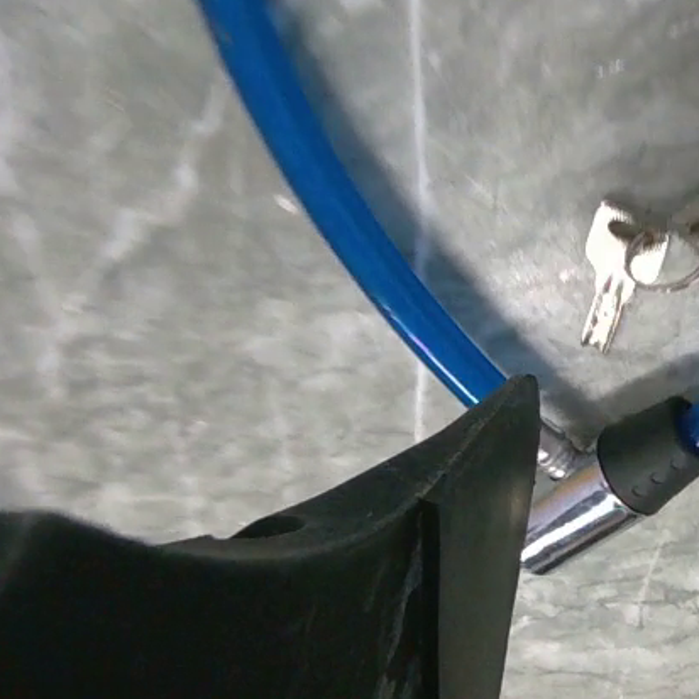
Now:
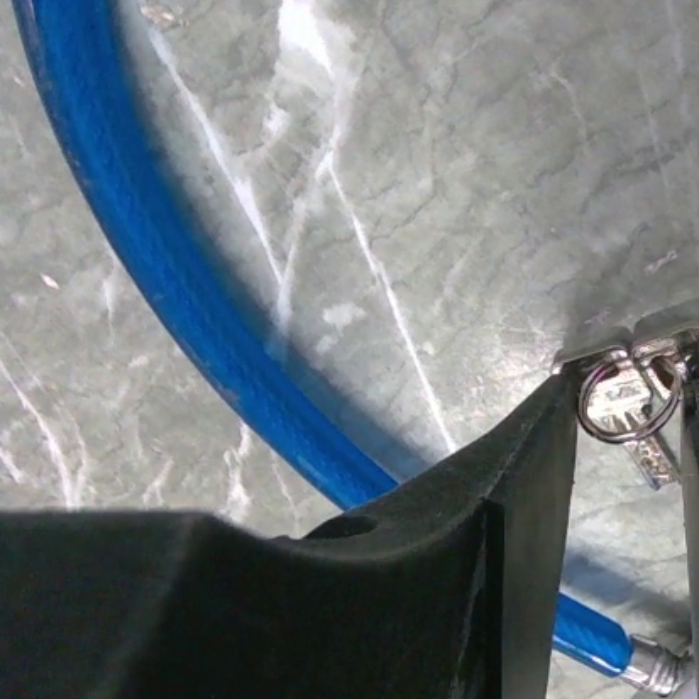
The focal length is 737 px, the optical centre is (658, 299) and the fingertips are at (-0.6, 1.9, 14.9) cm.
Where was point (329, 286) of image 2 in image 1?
out of view
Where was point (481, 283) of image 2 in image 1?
[508, 1]
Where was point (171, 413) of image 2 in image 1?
[139, 60]
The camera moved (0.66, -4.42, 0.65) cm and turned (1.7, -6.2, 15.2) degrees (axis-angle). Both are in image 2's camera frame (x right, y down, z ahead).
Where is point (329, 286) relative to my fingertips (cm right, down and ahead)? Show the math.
In image 1: out of view, so can't triangulate
Estimated depth: about 14.8 cm
Right of the camera = (x - centre x) * depth / focal length = (329 - 658) * 14.8 / 737 = -6.6 cm
Down from the camera = (y - centre y) * depth / focal length = (286 - 299) * 14.8 / 737 = -0.3 cm
From the fingertips = (right, down, depth) - fingertips = (-6.6, -0.3, 14.8) - (-0.6, 1.9, 14.9) = (-6.0, -2.2, -0.1) cm
Would closing now pinch that exact spot? no
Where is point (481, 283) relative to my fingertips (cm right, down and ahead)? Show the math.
In image 1: (508, 1)
Lens distortion: small
With the camera's turn undone = (508, 1) rotated by (-1.7, 6.2, -15.2) degrees = (523, 69)
Disparity in y = 69 - 283 = -214 px
Pixels from centre = 69 - 299 = -230 px
Depth = (focal length * move down - pixels from centre * move ahead) / disparity = (737 * (-4.42) - (-230) * 0.65) / (-214) = (-3257.54 - (-149.5)) / (-214) = -3108.04 / (-214) = 14.5 cm
Right of the camera = (x - centre x) * depth / focal length = (481 - 658) * 14.5 / 737 = -3.5 cm
Down from the camera = (y - centre y) * depth / focal length = (283 - 299) * 14.5 / 737 = -0.3 cm
From the fingertips = (right, down, depth) - fingertips = (-3.5, -0.3, 14.5) - (-0.6, 1.9, 14.9) = (-2.9, -2.2, -0.4) cm
Would closing now pinch that exact spot? maybe
